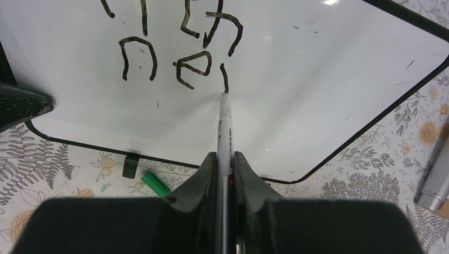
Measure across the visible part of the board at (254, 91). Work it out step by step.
Physical size ≈ 29.6 cm
Edge pixels: (36, 91), (410, 91)
Size in pixels = 410 - 36 = 374 px
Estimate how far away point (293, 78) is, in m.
0.172
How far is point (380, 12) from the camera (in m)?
0.138
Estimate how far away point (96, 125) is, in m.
0.208
